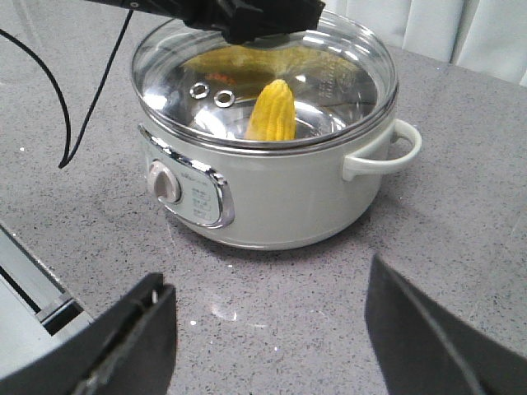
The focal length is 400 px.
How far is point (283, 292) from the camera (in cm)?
36.6
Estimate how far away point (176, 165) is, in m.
0.323
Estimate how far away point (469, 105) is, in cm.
58.2
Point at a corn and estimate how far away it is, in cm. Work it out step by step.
Location: (272, 121)
Edge pixels: (253, 109), (294, 109)
Apparent size = 294 - 253 = 41 px
Physical size ≈ 4.3 cm
Depth = focal length · physical size / apparent size = 400 · 4.3 / 41 = 42.0 cm
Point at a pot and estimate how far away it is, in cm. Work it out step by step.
Location: (248, 193)
Edge pixels: (141, 140), (408, 124)
Apparent size = √((408 - 141)² + (140 - 124)²) = 267 px
Physical size ≈ 22.5 cm
Depth = focal length · physical size / apparent size = 400 · 22.5 / 267 = 33.7 cm
